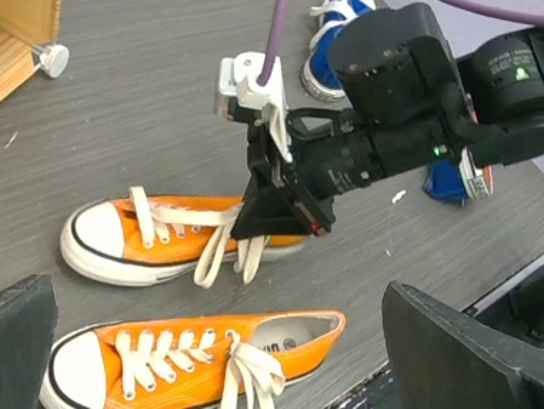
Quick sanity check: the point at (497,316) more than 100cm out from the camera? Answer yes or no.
No.
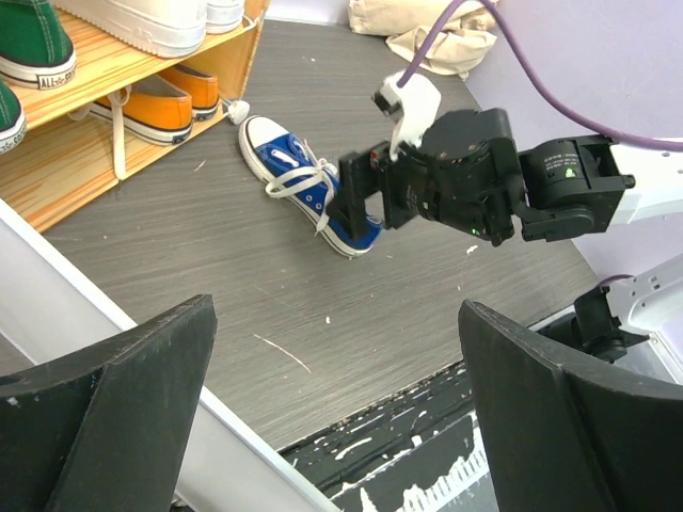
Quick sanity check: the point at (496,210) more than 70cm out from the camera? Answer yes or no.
No.
